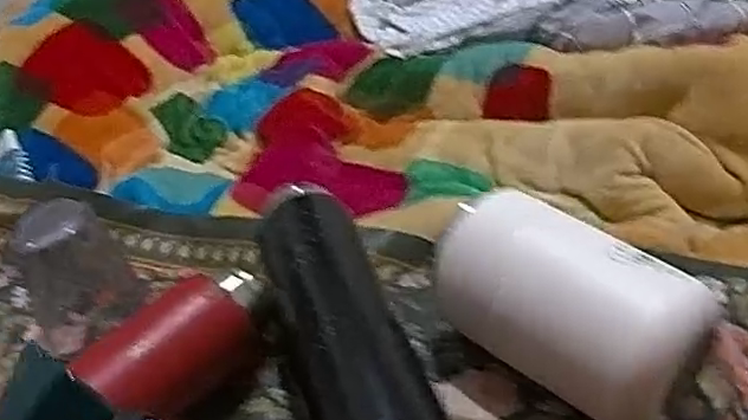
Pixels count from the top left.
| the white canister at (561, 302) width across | 78 millimeters |
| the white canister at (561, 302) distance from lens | 327 millimeters |
